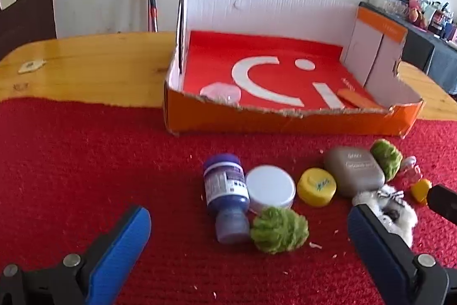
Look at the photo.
The green pompom at pixel (x=280, y=230) to the white round tin at pixel (x=272, y=186), how far? No need to be exact.

Close to 0.04 m.

The blue bottle at pixel (x=227, y=193) to the open orange cardboard box at pixel (x=290, y=120), how far? No need to be exact.

Close to 0.09 m.

The wooden table at pixel (x=91, y=64) to the flat orange packet at pixel (x=358, y=98), how far? No need to be exact.

Close to 0.37 m.

The red knitted cloth at pixel (x=82, y=172) to the yellow cap at pixel (x=317, y=187), how far? No need to be exact.

Close to 0.18 m.

Where along the depth axis is the flat orange packet at pixel (x=358, y=98), counting from the camera? No need to be exact.

Depth: 0.30 m.

Please work out how wide the blue bottle at pixel (x=227, y=193) is. No need to be exact.

I'd put it at 0.03 m.

